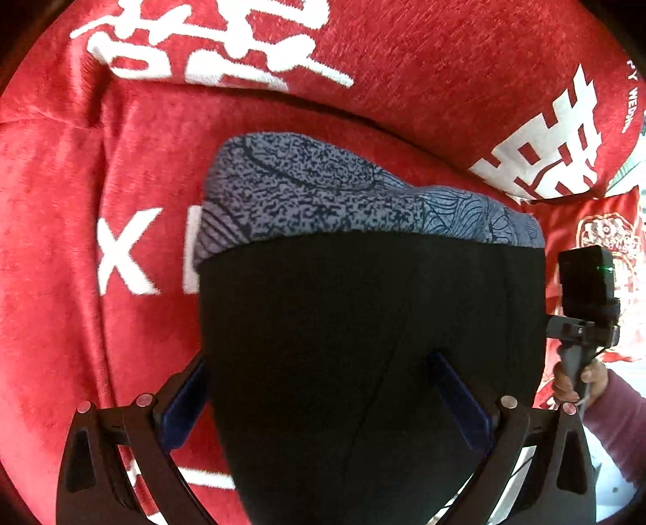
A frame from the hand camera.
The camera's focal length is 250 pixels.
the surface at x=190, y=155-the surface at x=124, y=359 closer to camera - the surface at x=124, y=359
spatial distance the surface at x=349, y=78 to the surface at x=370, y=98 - 2.4 cm
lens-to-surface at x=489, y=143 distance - 19.1 cm
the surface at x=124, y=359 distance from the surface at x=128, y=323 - 2.3 cm
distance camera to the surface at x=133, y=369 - 10.7 cm
